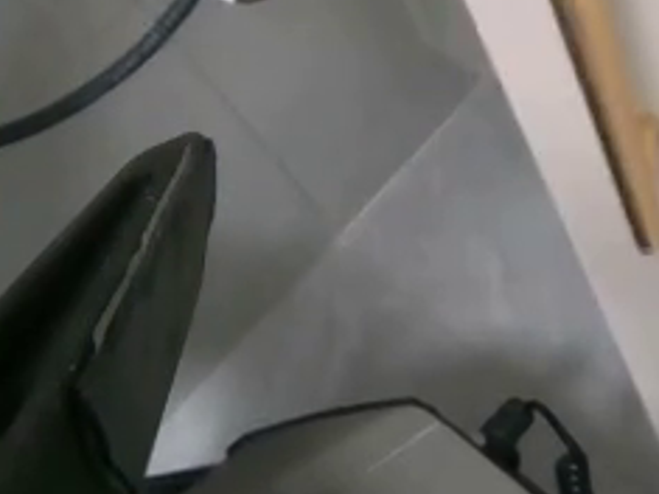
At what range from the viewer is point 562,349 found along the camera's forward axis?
893 mm

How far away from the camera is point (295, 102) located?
968 mm

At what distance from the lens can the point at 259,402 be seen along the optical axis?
1.07m

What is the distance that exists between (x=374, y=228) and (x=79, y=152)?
1.120ft

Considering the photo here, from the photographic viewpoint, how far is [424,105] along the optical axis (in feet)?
3.45

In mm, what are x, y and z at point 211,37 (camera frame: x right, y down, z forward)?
(-106, -195, 878)

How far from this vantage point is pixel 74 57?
819 millimetres

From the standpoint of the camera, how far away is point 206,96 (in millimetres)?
908

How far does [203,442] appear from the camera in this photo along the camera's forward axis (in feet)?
3.59

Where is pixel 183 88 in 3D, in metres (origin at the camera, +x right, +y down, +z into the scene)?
(-0.132, -0.149, 0.889)

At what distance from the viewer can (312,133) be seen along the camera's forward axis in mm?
1002

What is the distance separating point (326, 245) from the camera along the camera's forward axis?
1.10 metres

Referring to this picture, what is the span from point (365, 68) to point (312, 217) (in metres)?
0.19

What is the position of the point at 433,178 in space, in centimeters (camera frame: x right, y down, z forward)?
(12.1, -7.9, 105.0)
